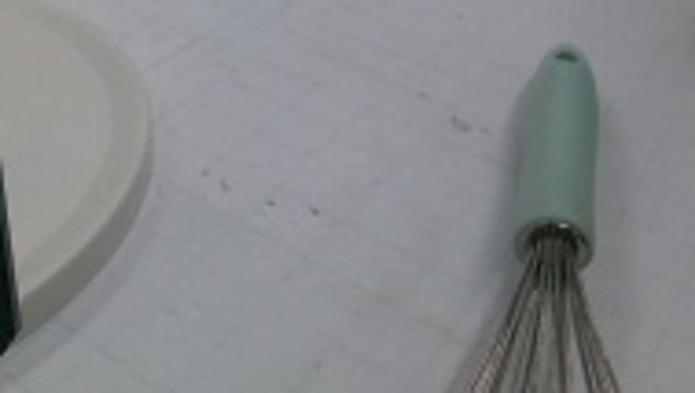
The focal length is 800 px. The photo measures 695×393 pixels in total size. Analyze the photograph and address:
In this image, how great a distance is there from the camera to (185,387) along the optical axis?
198 millimetres

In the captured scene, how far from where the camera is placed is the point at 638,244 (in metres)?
0.256

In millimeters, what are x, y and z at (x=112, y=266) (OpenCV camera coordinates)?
(-67, 20, 224)

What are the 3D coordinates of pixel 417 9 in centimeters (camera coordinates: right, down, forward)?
(3.1, -8.6, 36.1)

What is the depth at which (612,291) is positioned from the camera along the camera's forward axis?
0.239m

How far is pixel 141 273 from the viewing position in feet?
0.735

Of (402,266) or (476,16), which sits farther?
(476,16)

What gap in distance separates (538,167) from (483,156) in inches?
1.67

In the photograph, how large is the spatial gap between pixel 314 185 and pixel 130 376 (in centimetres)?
8.9

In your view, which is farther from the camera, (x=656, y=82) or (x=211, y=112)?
(x=656, y=82)

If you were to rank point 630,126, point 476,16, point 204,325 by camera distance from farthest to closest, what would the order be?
1. point 476,16
2. point 630,126
3. point 204,325

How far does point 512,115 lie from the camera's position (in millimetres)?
303

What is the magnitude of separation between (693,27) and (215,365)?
11.30 inches

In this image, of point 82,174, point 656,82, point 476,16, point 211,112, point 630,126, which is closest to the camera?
point 82,174

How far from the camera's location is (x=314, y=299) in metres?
0.224

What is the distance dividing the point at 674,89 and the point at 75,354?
255mm

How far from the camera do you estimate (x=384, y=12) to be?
0.355 metres

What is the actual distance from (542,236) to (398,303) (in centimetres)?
4.3

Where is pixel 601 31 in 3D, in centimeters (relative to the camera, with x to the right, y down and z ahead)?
(11.5, -7.6, 36.4)

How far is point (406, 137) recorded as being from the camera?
0.285m

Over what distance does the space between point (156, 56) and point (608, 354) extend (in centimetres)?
19.5

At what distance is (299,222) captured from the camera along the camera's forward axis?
247mm

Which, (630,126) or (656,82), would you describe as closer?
(630,126)
